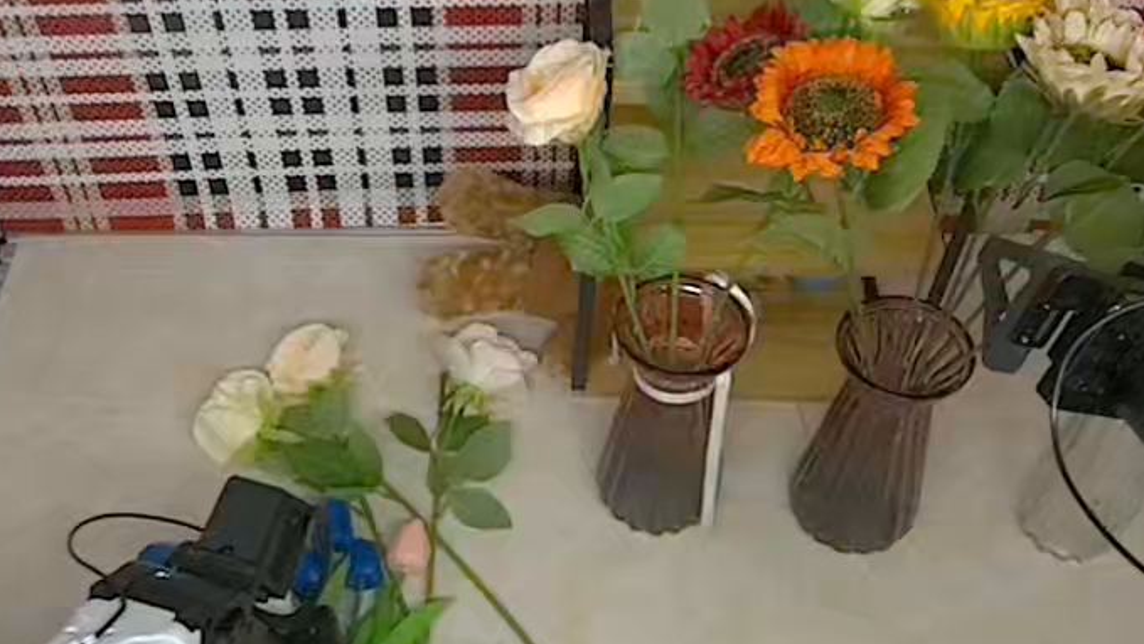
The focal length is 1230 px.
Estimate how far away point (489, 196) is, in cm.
110.9
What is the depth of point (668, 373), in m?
0.88
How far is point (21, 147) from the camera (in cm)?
121.4
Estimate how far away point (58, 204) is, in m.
1.27
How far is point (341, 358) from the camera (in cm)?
110.7
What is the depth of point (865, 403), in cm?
89.6
